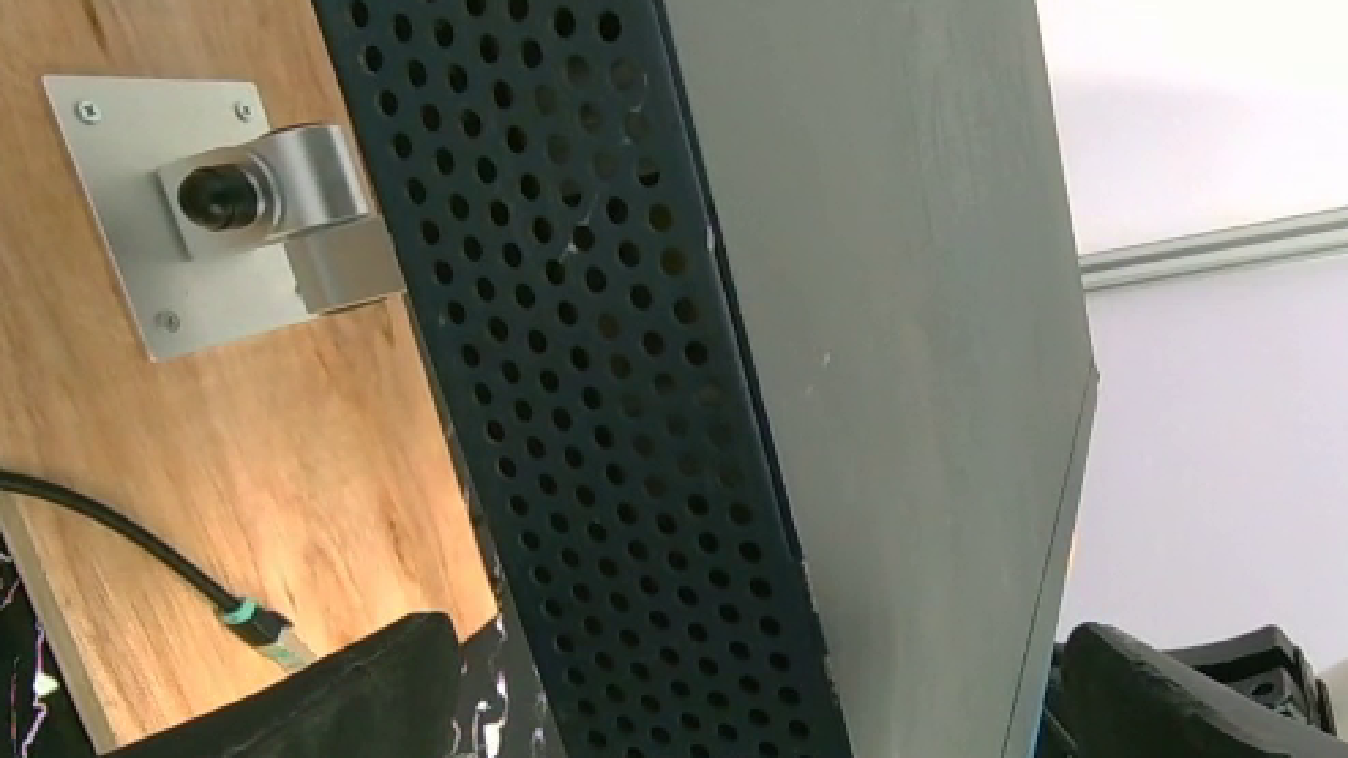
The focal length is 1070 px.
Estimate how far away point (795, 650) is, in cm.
13.1
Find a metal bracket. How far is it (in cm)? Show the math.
Position in the image: (238, 227)
Edge pixels: (190, 83), (272, 329)
Size in the image = √((272 − 190)² + (329 − 83)²) = 259 px
Real size ≈ 9.9 cm
Depth = focal length × real size ÷ size in the image = 1070 × 9.9 ÷ 259 = 40.9 cm
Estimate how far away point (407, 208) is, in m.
0.126
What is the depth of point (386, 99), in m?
0.123
